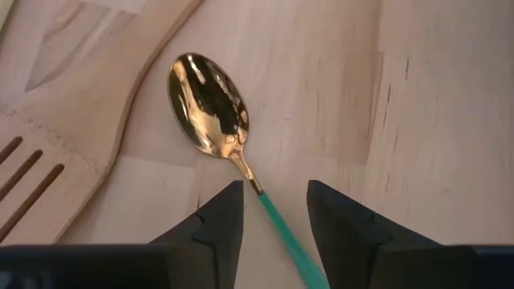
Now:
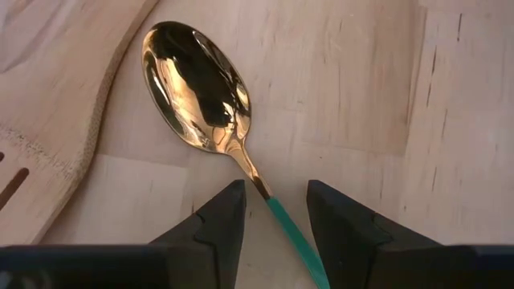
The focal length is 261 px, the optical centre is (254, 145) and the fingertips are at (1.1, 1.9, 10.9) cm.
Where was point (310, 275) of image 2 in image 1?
[297, 268]
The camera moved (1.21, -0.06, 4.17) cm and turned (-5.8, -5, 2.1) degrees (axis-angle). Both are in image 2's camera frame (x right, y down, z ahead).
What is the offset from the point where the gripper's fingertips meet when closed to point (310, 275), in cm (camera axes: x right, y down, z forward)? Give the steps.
Same point in image 1: (297, 268)
Lens distortion: small
With the camera's turn undone = (297, 268) rotated by (5.8, 5, -2.1) degrees = (322, 237)
Parallax in y = 237 - 275 = -38 px
Pixels from centre = 237 - 145 = 92 px
Depth = (focal length * move down - pixels from centre * move ahead) / parallax = (261 * (-0.06) - 92 * 4.17) / (-38) = (-15.66 - 383.64) / (-38) = -399.3 / (-38) = 10.5 cm
Right of the camera = (x - centre x) * depth / focal length = (310 - 254) * 10.5 / 261 = 2.3 cm
Down from the camera = (y - centre y) * depth / focal length = (275 - 145) * 10.5 / 261 = 5.2 cm
From the fingertips = (right, down, depth) - fingertips = (2.3, 5.2, 10.5) - (1.1, 1.9, 10.9) = (1.2, 3.3, -0.4) cm
Between the fingers? no
